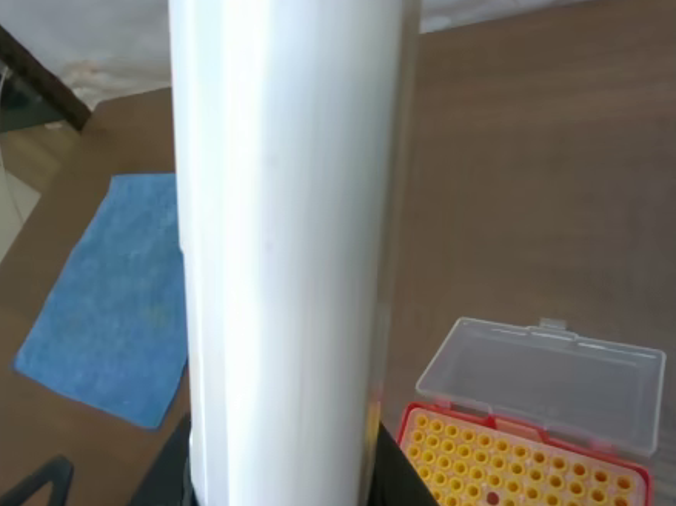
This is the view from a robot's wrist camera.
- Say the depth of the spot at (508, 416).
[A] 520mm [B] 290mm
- B
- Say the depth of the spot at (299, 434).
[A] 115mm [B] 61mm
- B
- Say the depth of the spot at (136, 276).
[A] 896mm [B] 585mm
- B
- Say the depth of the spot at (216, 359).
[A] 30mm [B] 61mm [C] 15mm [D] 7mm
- B
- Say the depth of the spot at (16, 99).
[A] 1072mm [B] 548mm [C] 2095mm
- A
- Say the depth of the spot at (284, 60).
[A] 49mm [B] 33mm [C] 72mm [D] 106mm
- A
